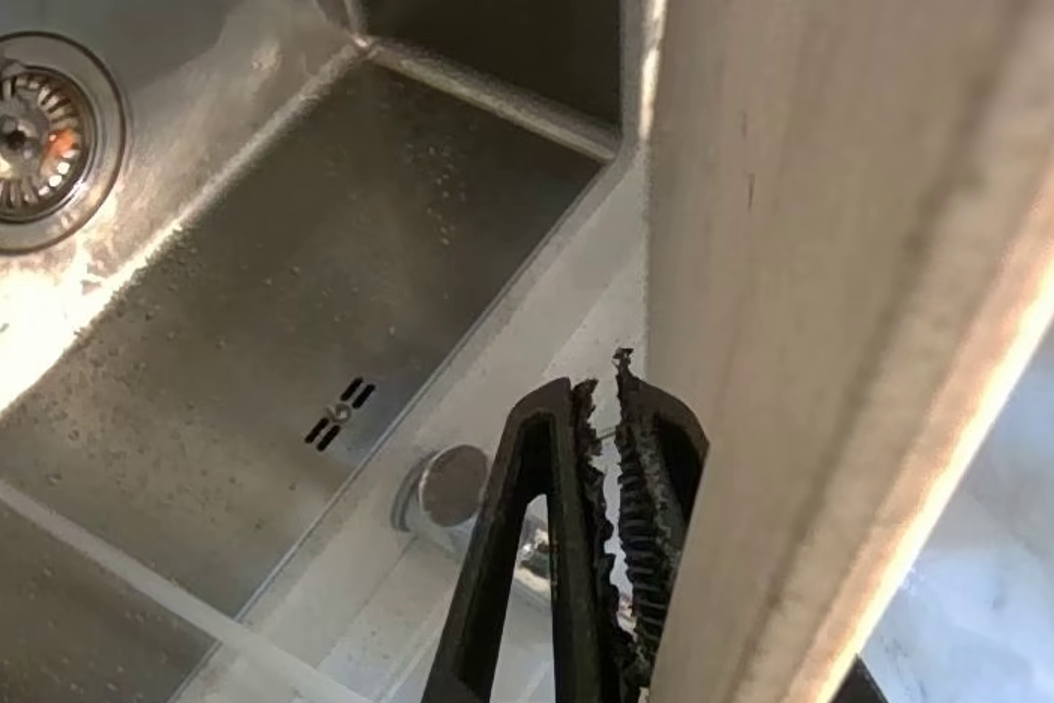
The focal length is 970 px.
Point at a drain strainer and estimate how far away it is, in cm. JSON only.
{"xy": [24, 110], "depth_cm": 48.9}
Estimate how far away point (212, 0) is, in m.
0.551
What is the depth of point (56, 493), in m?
0.533
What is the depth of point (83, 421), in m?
0.550
